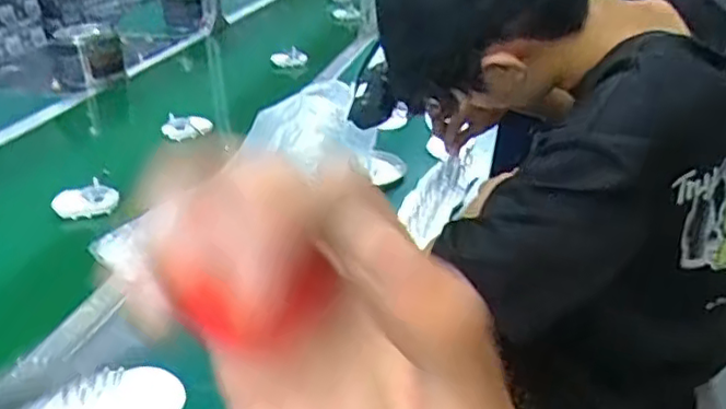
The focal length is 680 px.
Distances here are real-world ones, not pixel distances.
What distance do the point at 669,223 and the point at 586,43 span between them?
19.2 centimetres

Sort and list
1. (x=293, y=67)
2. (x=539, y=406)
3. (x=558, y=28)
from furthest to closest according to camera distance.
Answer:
(x=293, y=67)
(x=539, y=406)
(x=558, y=28)

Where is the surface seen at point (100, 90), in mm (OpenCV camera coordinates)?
(-542, -235, 1408)

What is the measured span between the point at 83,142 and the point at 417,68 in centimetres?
102.5

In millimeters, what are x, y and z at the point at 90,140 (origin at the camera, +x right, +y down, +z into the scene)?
(-592, -139, 1481)

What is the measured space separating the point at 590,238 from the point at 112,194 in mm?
614

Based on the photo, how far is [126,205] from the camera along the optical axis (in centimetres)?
161.0

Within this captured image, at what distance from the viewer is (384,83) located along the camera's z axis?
784 mm

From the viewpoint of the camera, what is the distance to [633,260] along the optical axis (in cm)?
68.0

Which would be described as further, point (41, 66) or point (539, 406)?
point (41, 66)

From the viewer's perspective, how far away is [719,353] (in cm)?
83.0

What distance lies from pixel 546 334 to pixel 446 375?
26.05 inches

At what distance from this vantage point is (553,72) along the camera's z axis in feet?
2.255

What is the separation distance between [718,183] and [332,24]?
174.0cm

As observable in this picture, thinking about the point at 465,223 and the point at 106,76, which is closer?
the point at 465,223

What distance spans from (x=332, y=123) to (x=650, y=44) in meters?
0.343

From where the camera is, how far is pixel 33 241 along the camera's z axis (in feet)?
5.434

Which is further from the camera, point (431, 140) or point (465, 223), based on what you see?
point (431, 140)

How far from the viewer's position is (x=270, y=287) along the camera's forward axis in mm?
137

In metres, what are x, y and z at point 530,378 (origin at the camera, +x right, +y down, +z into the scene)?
(0.200, 0.208, 0.815)

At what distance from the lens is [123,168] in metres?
1.564

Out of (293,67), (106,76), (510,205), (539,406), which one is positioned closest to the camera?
(510,205)

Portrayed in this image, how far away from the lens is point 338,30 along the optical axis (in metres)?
2.270
